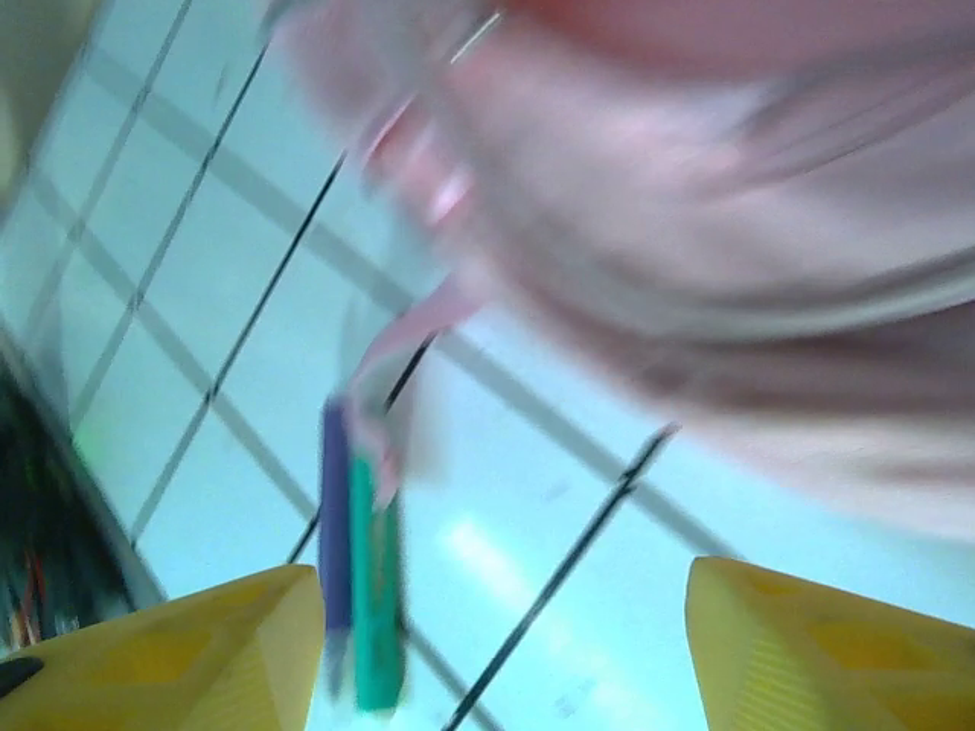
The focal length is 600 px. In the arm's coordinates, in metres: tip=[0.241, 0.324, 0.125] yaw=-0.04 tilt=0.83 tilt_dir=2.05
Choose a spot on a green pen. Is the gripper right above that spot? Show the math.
Green pen: pixel (375, 594)
Where the gripper would land: (669, 550)
Error right in the picture ~ -0.112 m
Error up in the picture ~ -0.018 m
Picture right, in the arm's axes = (cos(yaw), sin(yaw)) = (cos(-0.04), sin(-0.04)) = (0.999, -0.040)
Picture up, in the arm's axes = (-sin(yaw), cos(yaw)) = (0.040, 0.999)
Move = error right * picture right + error up * picture up = -0.112 * (0.999, -0.040) + (-0.018) * (0.040, 0.999) = (-0.113, -0.014) m
New position = tip + move = (0.241, 0.324) + (-0.113, -0.014) = (0.128, 0.310) m
Length of the move = sqrt((-0.113)**2 + (-0.014)**2) = 0.114 m
Lined up (within 0.02 m)? 0.114 >= 0.02, so no
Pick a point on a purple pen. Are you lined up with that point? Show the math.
Purple pen: pixel (335, 518)
Where the gripper would land: (669, 550)
Error right in the picture ~ -0.132 m
Error up in the picture ~ 0.012 m
Picture right, in the arm's axes = (cos(yaw), sin(yaw)) = (cos(-0.04), sin(-0.04)) = (0.999, -0.040)
Picture up, in the arm's axes = (-sin(yaw), cos(yaw)) = (0.040, 0.999)
Move = error right * picture right + error up * picture up = -0.132 * (0.999, -0.040) + 0.012 * (0.040, 0.999) = (-0.131, 0.017) m
New position = tip + move = (0.241, 0.324) + (-0.131, 0.017) = (0.110, 0.341) m
Length of the move = sqrt((-0.131)**2 + 0.017**2) = 0.132 m
Lined up (within 0.02 m)? 0.132 >= 0.02, so no
